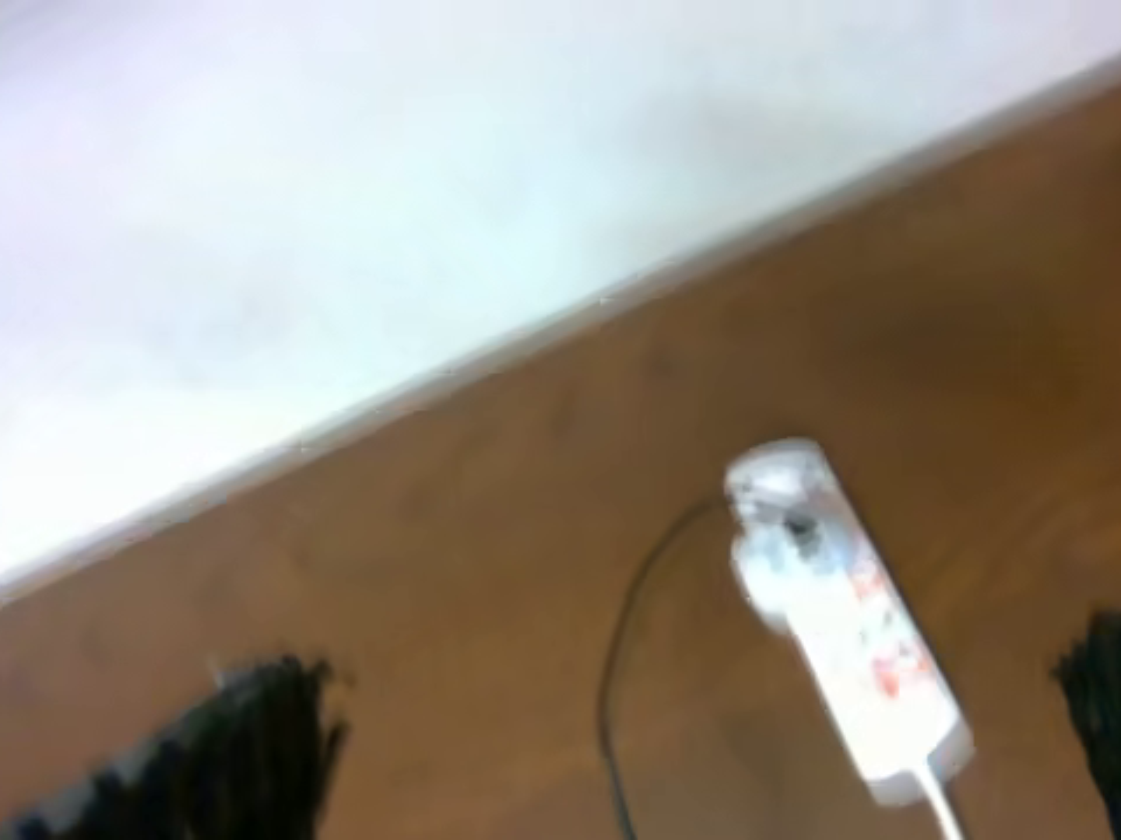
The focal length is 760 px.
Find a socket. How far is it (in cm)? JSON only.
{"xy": [851, 619], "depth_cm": 46.3}
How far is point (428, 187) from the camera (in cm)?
51.2
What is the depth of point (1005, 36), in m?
0.569
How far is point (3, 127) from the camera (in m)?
0.395
